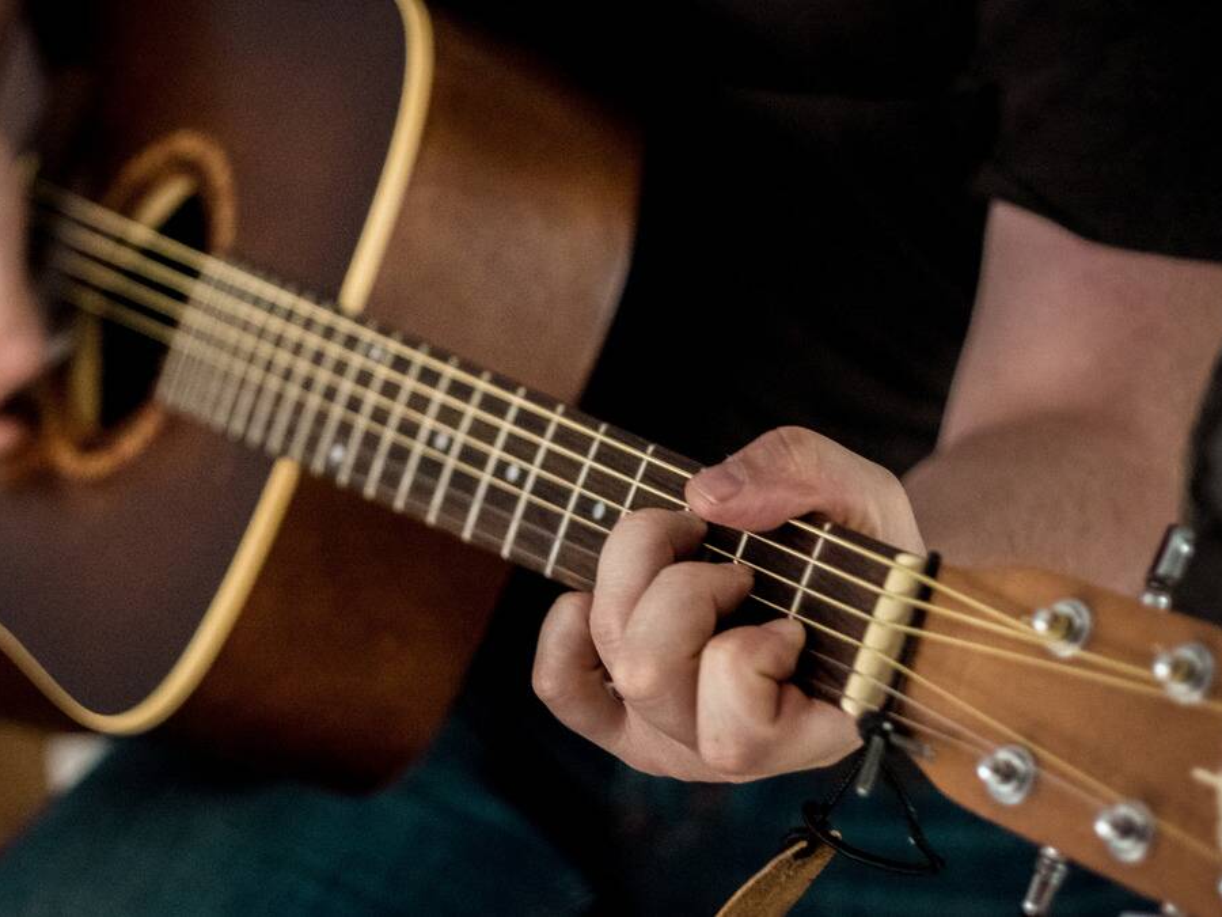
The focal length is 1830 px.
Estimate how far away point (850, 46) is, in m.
0.801
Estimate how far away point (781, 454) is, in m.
0.639
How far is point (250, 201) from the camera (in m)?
1.018
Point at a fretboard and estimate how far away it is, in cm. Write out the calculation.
Position in the image: (454, 439)
Edge pixels: (63, 269), (872, 609)
Span in pixels = √((872 - 63)² + (609 - 269)²) = 878 px
Actual span ≈ 38.0 cm
Distance = focal length × actual span / span in pixels = 1830 × 38.0 / 878 = 79.2 cm
